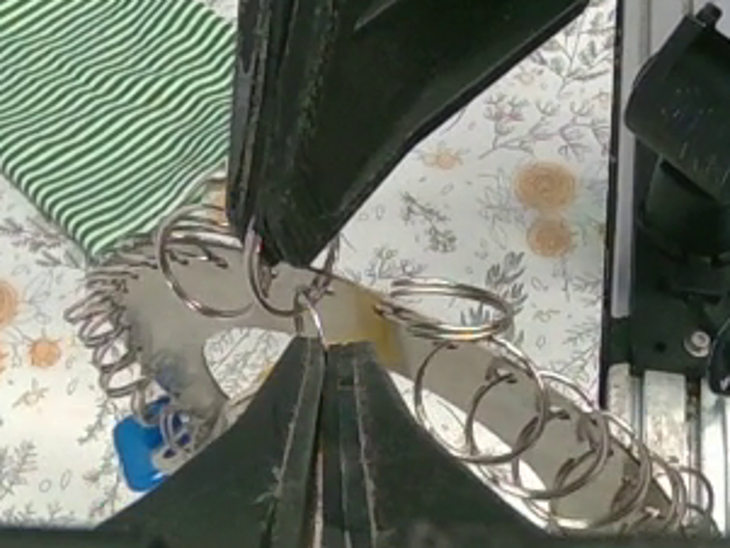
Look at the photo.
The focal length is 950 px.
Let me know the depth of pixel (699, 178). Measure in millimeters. About 469 millimeters
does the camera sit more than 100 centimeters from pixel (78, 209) No
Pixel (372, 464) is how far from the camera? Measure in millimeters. About 93 millimeters
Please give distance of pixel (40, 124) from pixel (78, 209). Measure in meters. About 0.089 meters
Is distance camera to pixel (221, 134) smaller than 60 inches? Yes
